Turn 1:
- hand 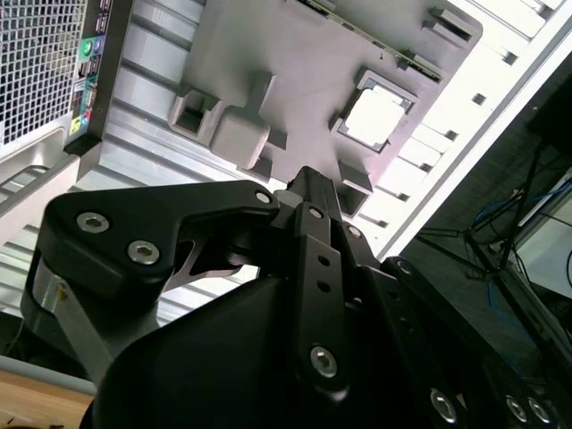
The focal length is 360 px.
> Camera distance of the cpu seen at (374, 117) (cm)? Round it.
32 centimeters
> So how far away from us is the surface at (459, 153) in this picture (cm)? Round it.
36 centimeters
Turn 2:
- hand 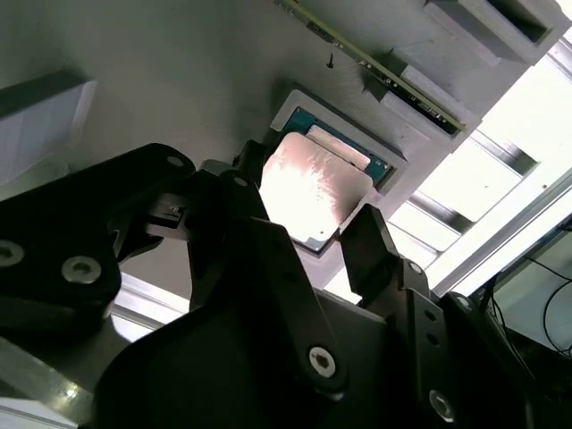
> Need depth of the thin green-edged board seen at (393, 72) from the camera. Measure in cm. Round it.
12 centimeters
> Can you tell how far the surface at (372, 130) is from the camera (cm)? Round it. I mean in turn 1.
33 centimeters
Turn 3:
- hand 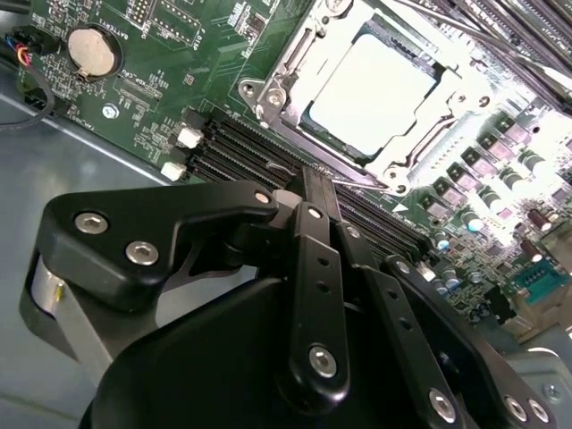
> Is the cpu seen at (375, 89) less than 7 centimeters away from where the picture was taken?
no
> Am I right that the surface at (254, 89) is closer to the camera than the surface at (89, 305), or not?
no
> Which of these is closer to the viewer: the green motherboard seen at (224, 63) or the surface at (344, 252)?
the surface at (344, 252)
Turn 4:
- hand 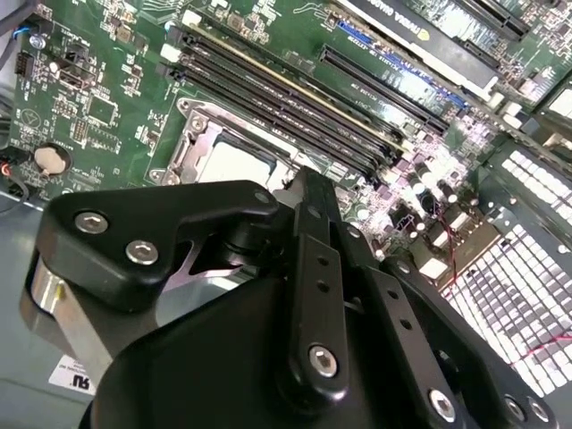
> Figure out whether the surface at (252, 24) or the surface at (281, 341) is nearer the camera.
the surface at (281, 341)
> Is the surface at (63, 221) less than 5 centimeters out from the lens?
no
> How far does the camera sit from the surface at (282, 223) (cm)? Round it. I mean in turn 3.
12 centimeters
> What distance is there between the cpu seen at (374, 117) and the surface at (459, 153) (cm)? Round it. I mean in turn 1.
11 centimeters
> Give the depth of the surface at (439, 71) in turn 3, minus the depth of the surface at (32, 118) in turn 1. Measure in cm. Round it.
-9 centimeters
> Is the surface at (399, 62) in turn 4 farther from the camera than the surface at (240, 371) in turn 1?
yes
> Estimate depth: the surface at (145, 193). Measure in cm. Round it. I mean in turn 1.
9 centimeters
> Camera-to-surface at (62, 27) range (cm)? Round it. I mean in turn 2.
13 centimeters
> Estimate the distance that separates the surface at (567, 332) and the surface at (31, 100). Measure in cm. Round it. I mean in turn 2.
166 centimeters
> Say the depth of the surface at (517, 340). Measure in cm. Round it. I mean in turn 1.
171 centimeters
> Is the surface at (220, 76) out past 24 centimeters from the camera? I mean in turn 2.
no
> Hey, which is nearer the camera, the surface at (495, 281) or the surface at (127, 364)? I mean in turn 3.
the surface at (127, 364)
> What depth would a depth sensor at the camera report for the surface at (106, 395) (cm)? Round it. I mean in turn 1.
5 centimeters
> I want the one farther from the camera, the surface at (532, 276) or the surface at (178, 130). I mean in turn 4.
the surface at (178, 130)
